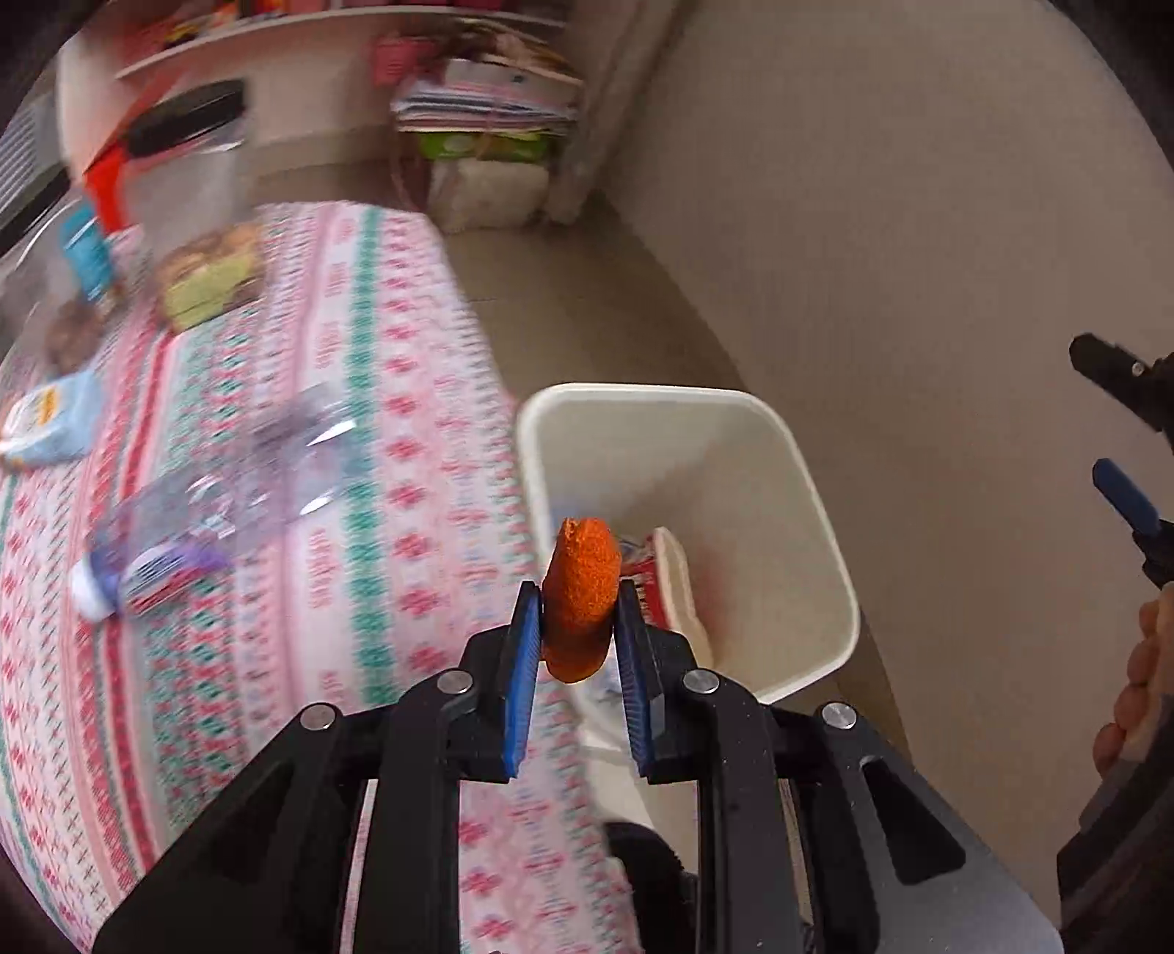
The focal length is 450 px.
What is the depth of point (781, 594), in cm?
33.8
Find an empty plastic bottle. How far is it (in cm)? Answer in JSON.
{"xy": [221, 500], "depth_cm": 19.2}
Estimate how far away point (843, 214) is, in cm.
42.4
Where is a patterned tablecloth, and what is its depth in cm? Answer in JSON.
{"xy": [412, 412], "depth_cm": 25.6}
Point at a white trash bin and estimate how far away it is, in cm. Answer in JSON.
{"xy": [802, 481], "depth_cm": 32.3}
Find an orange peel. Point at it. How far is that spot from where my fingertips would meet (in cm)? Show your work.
Where the fingertips would meet: at (577, 602), depth ≈ 13.1 cm
Orange peel: at (582, 599), depth ≈ 10.6 cm
Forward = object depth - fingertip depth = 10.6 - 13.1 = -2.5 cm
Right of the fingertips ≈ 0.1 cm
Down from the fingertips ≈ -0.7 cm
Distance = √(forward² + right² + down²) = √((-2.5)² + 0.1² + (-0.7)²) = 2.6 cm
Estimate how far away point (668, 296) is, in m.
0.74
